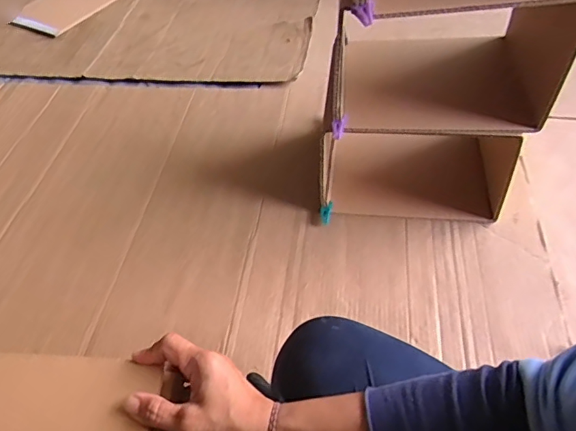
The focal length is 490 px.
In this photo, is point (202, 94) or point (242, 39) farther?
point (242, 39)

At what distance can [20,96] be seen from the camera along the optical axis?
114.1 centimetres

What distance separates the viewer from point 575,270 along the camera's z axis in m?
0.795

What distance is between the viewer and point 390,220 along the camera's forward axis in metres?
0.877

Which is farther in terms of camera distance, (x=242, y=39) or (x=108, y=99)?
(x=242, y=39)

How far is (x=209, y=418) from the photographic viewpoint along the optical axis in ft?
1.185

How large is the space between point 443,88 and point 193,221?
1.761 ft

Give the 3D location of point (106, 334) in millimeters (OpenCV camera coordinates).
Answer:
(-269, 178, 706)

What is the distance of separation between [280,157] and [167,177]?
23.7 cm

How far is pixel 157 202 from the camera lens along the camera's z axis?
2.939ft

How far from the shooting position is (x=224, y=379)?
0.378 metres

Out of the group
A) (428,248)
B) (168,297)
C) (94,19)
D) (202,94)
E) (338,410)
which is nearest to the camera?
(338,410)

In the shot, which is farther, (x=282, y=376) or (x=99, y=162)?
(x=99, y=162)

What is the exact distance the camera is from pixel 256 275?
2.631ft

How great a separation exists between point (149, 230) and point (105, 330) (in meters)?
0.201

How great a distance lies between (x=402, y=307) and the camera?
0.760 meters

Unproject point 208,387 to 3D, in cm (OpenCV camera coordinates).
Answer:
(-6.1, 13.2, 37.0)

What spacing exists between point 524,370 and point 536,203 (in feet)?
1.933

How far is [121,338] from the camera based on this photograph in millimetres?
702

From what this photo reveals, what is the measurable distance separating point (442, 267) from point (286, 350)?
0.378 m

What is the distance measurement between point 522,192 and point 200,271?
1.902 ft

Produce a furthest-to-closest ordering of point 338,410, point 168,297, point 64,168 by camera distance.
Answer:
point 64,168, point 168,297, point 338,410

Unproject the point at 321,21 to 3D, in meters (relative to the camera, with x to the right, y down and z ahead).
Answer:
(0.083, -0.495, 1.255)
